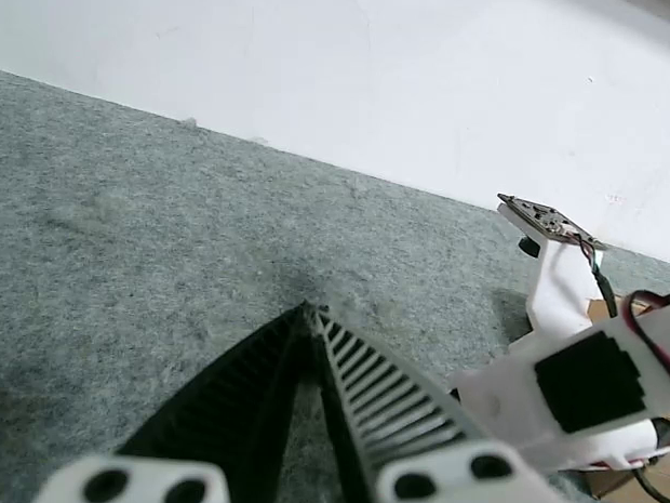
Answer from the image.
[request] Depth comparison between the spot at [491, 170] and the spot at [278, 345]: which is farther?
[reply] the spot at [491, 170]
[request] Depth estimate for the spot at [137, 14], please. Say it as you would aloud.
[reply] thirty-eight centimetres
[request] Where along the depth axis is the spot at [176, 454], counting from the camera? Say it as you would aloud.
[reply] eight centimetres
[request] Along the viewing direction, how far away is the spot at [473, 180]? Say it as you would aloud.
[reply] fifty centimetres
[request] Depth of the spot at [98, 184] from the viewer? Say it as you would aloud.
[reply] thirty-two centimetres
